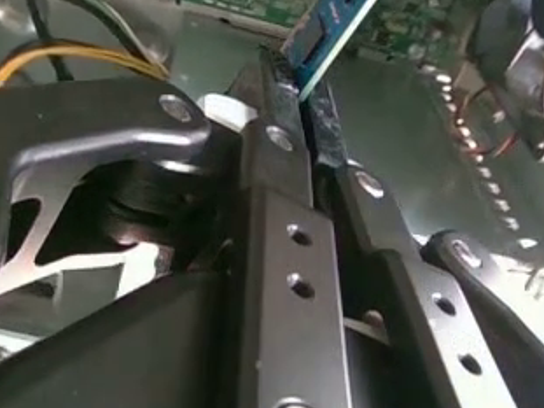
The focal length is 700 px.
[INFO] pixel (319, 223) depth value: 103 millimetres
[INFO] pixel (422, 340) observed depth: 89 millimetres
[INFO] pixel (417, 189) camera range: 269 millimetres
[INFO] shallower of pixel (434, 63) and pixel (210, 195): pixel (210, 195)
